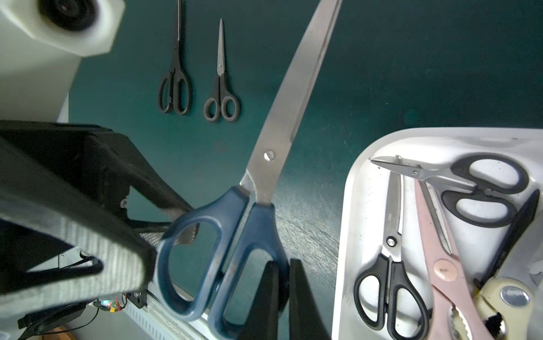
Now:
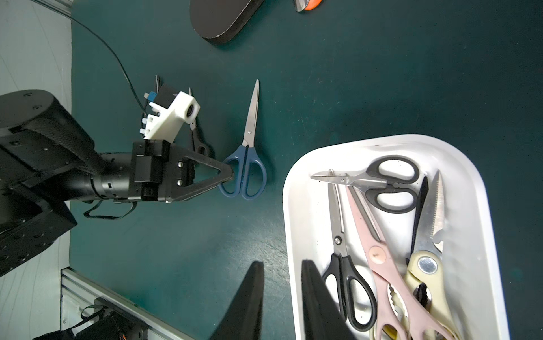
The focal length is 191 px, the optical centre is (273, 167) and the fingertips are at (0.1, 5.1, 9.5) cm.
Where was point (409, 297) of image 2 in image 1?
[478, 327]
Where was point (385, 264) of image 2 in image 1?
[454, 283]
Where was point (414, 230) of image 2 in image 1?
[502, 250]
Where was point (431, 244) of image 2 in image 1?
[526, 273]
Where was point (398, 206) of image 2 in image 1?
[483, 218]
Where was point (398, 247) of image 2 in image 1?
[469, 264]
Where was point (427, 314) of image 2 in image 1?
out of view
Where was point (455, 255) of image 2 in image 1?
out of view
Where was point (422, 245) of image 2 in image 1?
[511, 272]
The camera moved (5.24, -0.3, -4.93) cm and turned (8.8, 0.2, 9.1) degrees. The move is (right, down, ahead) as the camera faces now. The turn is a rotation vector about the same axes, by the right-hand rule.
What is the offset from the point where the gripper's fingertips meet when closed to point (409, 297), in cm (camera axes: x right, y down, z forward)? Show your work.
Match in image 1: (478, 327)
Lens distortion: small
Without the rotation = (478, 327) rotated by (-8.8, -0.2, -9.1) degrees = (534, 341)
Disparity in x = 534 - 409 = 125 px
Pixels from centre = 534 - 273 = 261 px
Depth = (focal length · move right - pixels from centre · move ahead) / disparity = (191 · 5.24 - 261 · (-4.93)) / 125 = (1000.84 - (-1286.73)) / 125 = 2287.57 / 125 = 18.3 cm
Right of the camera ≈ 13.0 cm
Down from the camera ≈ 11.7 cm
From the fingertips = (right, down, depth) - fingertips = (13.0, 11.7, 18.3) - (0.1, 5.1, 9.5) = (12.9, 6.6, 8.8) cm
Between the fingers? no
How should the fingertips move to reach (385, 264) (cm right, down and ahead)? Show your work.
Match in image 1: (454, 283)
Lens distortion: small
Without the rotation = (454, 283) rotated by (-8.8, -0.2, -9.1) degrees = (491, 292)
Disparity in x = 491 - 385 = 106 px
Pixels from centre = 491 - 273 = 218 px
Depth = (focal length · move right - pixels from centre · move ahead) / disparity = (191 · 5.24 - 218 · (-4.93)) / 106 = (1000.84 - (-1074.74)) / 106 = 2075.58 / 106 = 19.6 cm
Right of the camera ≈ 11.5 cm
Down from the camera ≈ 9.3 cm
From the fingertips = (right, down, depth) - fingertips = (11.5, 9.3, 19.6) - (0.1, 5.1, 9.5) = (11.4, 4.2, 10.1) cm
Between the fingers? no
